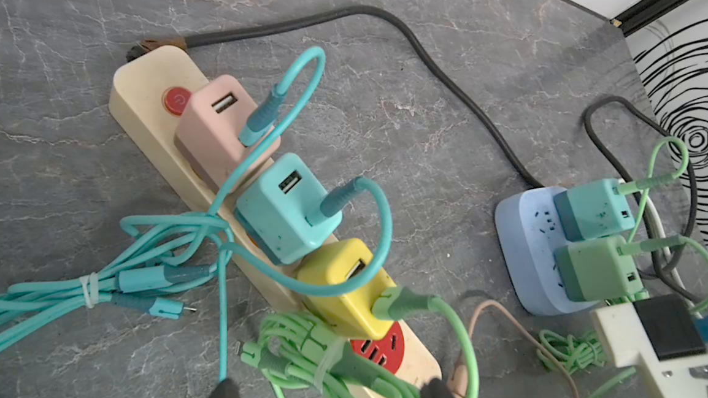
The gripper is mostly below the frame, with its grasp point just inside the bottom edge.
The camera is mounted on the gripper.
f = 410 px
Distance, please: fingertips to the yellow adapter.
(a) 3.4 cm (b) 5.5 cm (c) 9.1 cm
(c) 9.1 cm
